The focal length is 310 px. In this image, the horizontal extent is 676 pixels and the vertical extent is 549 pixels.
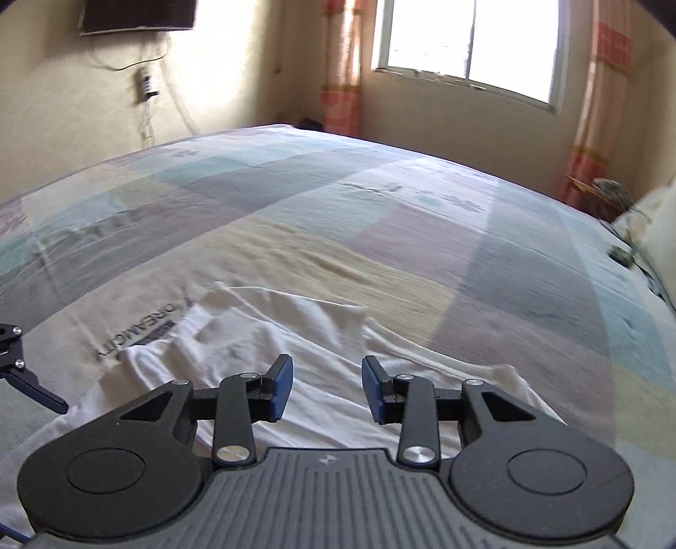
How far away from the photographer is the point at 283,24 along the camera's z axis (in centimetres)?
181.8

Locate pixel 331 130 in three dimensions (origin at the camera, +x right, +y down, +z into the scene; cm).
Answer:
(3.6, -122.4, 220.0)

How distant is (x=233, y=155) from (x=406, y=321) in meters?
0.78

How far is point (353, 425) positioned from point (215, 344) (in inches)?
5.25

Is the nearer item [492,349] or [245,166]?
[492,349]

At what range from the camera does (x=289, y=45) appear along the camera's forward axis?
1980mm

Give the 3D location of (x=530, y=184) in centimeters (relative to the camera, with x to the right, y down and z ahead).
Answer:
(138.9, -72.3, 174.1)

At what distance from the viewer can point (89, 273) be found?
0.34 meters

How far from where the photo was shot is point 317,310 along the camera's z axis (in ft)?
1.04

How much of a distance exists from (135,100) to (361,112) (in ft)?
5.46

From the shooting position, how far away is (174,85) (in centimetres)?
144.7

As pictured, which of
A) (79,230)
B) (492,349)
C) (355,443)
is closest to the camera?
(355,443)

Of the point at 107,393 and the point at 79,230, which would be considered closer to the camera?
the point at 107,393

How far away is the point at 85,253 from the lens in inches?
15.08

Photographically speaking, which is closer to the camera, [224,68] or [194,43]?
[194,43]

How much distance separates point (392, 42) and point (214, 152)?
199.6 cm

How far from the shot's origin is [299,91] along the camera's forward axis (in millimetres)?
2294

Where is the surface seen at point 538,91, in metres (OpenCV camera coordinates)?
(1.468, -1.381, 1.475)

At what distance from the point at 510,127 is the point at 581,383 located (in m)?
2.09

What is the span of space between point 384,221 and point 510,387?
359 millimetres

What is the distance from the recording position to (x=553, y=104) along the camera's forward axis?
4.704 ft

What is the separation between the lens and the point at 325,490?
0.149ft

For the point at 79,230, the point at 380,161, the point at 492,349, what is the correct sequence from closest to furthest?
the point at 492,349, the point at 79,230, the point at 380,161
